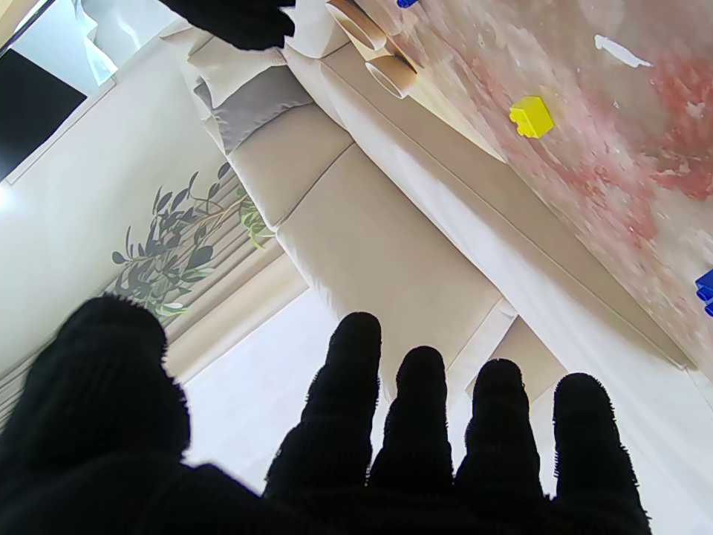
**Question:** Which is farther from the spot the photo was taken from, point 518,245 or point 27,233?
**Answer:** point 27,233

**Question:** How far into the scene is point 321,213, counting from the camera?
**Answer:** about 0.681 m

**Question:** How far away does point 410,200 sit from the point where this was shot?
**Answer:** about 0.616 m

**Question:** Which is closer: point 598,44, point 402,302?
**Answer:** point 598,44

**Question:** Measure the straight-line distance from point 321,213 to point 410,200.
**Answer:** about 0.155 m

